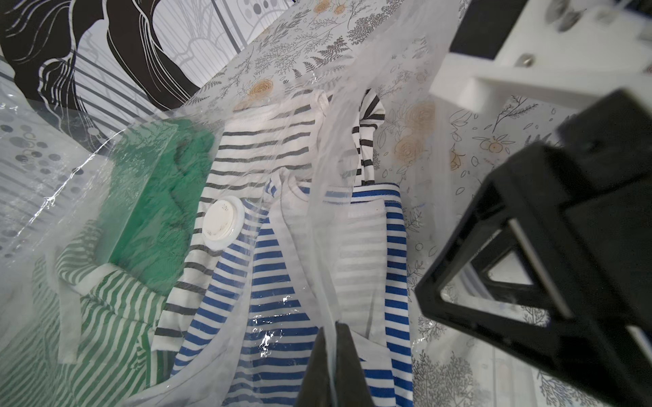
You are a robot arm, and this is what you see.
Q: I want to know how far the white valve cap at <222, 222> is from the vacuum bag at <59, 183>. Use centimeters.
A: My estimate is 39 cm.
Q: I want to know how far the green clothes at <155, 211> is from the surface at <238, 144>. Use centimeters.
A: My estimate is 12 cm.
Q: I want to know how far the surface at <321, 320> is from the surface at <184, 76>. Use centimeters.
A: My estimate is 45 cm.
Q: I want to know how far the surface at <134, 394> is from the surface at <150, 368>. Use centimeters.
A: My estimate is 2 cm.
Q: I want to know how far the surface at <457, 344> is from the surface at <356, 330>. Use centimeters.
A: My estimate is 7 cm.
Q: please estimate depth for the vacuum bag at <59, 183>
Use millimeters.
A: I'd estimate 387 mm.
